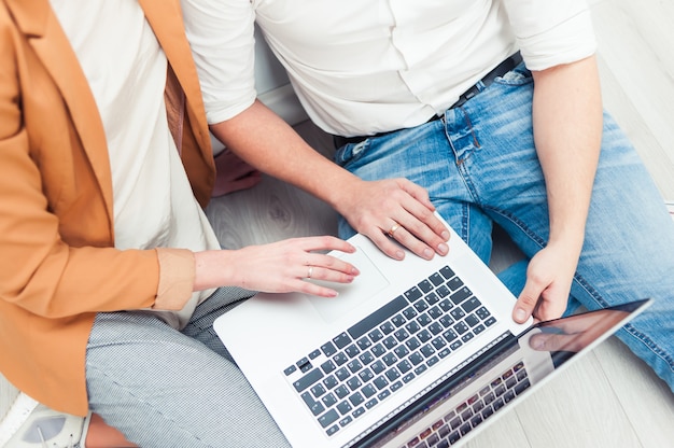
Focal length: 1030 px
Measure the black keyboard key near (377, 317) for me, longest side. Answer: Approximately 0.10 meters
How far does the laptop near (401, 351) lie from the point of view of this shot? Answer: Approximately 1.31 meters
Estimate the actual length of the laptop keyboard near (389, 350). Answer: Approximately 0.25 meters
